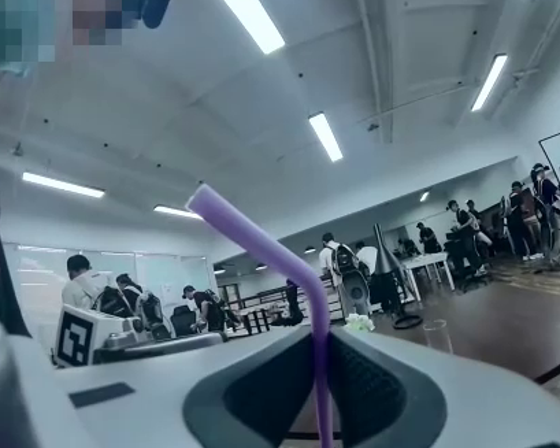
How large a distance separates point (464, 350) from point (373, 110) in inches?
158.91

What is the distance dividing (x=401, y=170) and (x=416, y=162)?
0.398 metres

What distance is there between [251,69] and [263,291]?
4.784m

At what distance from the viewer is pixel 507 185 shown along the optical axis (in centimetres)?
311.8

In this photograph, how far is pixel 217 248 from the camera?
6.057 metres

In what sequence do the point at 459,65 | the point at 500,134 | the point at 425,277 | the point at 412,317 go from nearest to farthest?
the point at 412,317 → the point at 459,65 → the point at 500,134 → the point at 425,277

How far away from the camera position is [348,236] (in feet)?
16.427

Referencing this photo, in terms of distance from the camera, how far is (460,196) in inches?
171.72

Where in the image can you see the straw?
(316, 334)

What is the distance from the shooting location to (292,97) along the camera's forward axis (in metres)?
2.990

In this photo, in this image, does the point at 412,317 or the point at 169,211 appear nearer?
the point at 412,317

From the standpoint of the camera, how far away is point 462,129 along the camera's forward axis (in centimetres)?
330.9

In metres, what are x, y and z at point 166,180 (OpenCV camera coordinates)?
(-2.457, -0.929, 4.326)

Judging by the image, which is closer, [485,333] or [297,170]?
[485,333]

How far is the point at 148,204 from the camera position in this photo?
4695 millimetres

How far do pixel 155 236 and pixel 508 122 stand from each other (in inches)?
343.71

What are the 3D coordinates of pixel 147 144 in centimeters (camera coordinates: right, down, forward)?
(-231.4, -133.6, 329.6)

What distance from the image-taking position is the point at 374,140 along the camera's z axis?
4.178 meters
